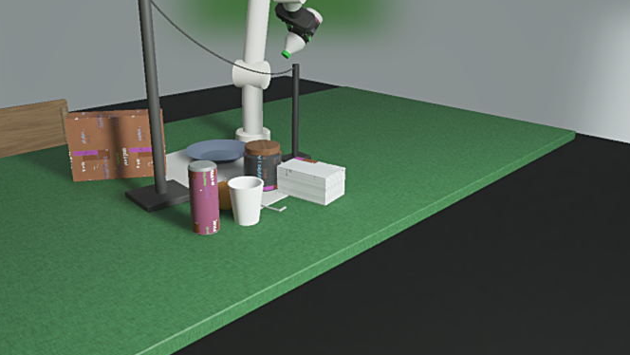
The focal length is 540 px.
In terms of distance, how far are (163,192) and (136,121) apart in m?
0.195

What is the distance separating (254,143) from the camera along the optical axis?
1199 mm

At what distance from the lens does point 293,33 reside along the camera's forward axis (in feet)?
5.779

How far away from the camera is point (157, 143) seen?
110.0cm

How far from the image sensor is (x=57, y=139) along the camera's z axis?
226.4 cm

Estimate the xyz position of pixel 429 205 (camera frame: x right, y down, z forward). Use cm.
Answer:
(24.3, 5.9, 115.5)

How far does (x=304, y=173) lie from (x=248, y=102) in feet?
1.391

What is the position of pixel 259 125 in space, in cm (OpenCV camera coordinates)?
(-15.7, -14.7, 151.1)

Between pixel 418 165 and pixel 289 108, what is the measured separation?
686 mm

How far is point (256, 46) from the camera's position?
4.736 feet

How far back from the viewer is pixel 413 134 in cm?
165.4

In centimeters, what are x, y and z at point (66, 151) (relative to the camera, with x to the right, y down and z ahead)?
(-67.7, -7.2, 143.8)

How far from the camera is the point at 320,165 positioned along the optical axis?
1182 millimetres

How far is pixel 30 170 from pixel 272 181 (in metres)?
0.618

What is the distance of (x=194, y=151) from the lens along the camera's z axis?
4.639 ft

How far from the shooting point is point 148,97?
3.495ft
